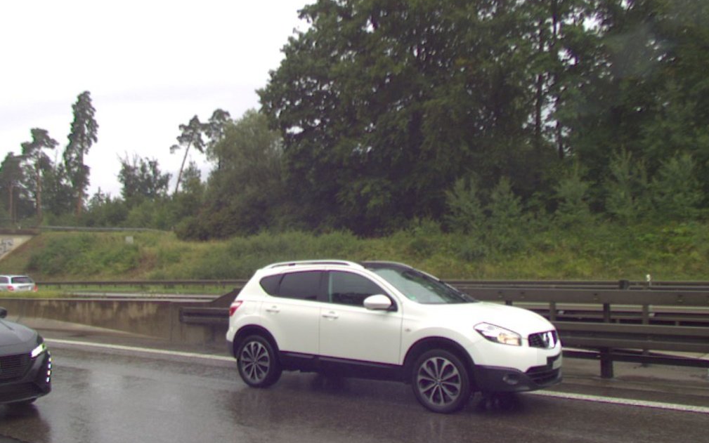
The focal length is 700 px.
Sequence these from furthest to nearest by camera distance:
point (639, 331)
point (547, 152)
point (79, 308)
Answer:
1. point (547, 152)
2. point (79, 308)
3. point (639, 331)

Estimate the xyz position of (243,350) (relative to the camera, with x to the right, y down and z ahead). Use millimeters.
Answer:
(-1449, 1636, 8969)

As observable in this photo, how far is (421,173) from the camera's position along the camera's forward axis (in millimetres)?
49910

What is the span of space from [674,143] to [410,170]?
19.3 m

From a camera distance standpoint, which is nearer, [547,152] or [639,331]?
[639,331]

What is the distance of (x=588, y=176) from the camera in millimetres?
45965

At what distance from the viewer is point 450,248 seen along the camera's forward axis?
41157 mm

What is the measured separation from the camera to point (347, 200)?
53018mm

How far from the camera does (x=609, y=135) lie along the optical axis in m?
46.7

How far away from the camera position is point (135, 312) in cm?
1512

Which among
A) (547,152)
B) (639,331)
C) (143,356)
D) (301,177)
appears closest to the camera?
(639,331)

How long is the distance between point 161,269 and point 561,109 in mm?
31881

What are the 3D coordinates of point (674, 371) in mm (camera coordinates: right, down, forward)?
(4450, 2068, 10350)

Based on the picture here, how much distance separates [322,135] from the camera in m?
56.0

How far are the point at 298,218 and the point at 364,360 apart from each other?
53.6 meters

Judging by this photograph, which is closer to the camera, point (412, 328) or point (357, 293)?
point (412, 328)

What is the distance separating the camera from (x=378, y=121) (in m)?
55.0

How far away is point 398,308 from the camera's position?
7.96 metres

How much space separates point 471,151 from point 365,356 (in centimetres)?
4417

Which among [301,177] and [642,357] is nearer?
[642,357]

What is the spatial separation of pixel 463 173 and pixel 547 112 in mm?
7685

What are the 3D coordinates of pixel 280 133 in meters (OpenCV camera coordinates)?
(-6.21, -7.04, 58.20)

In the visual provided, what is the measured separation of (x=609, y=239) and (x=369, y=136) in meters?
19.1
